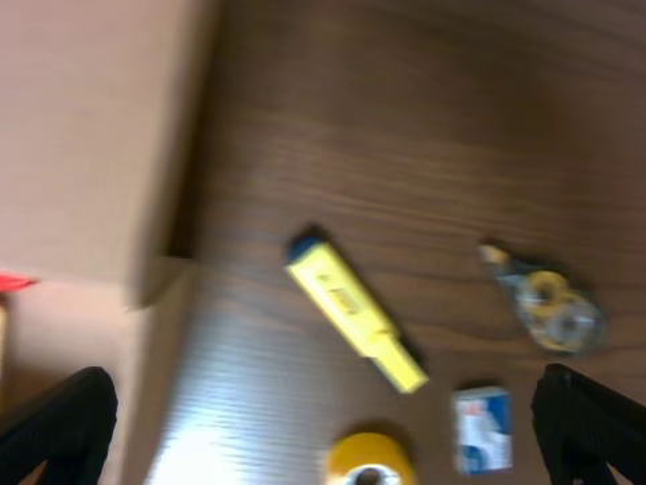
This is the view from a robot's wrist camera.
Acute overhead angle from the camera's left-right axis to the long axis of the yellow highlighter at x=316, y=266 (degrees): 51
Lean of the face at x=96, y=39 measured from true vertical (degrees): 85
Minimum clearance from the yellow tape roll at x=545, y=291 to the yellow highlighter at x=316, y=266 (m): 0.074
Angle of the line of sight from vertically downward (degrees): 10
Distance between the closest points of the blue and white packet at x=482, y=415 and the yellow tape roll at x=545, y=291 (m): 0.050
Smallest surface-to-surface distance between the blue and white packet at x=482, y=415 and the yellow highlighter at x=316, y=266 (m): 0.025
